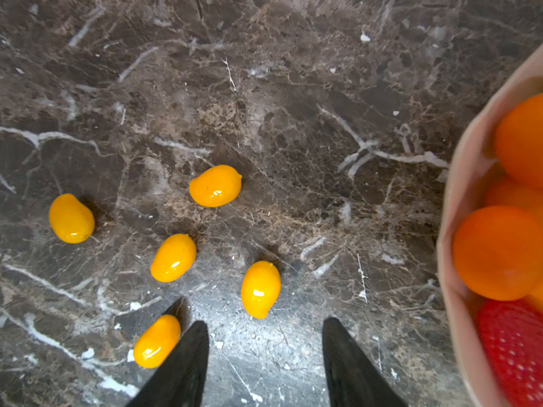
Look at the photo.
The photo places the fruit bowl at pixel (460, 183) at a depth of 111 mm.
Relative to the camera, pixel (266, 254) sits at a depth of 178 mm.
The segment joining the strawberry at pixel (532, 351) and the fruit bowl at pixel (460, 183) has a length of 80 mm.
